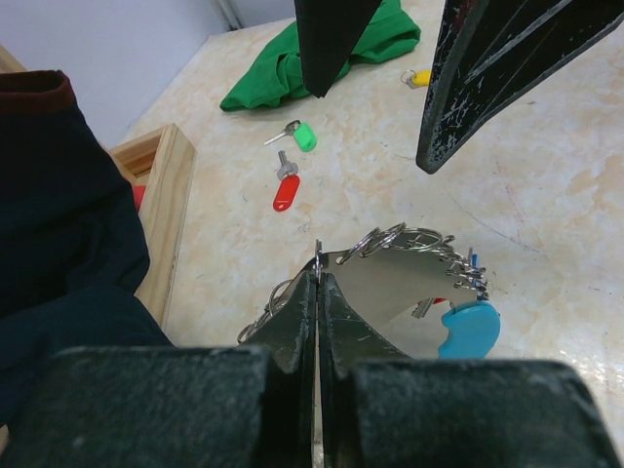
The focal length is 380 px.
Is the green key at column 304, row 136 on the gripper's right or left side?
My answer: left.

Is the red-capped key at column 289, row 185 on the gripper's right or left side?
My answer: left.

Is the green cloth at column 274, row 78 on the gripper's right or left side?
My answer: left.

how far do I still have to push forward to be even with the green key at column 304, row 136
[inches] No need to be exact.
12 in.

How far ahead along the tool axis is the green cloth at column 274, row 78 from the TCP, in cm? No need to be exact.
Close to 37 cm.

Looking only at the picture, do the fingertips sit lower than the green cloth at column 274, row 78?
Yes.

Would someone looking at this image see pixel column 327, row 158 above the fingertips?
Yes.

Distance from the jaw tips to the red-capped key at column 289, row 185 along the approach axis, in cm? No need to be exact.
About 23 cm.

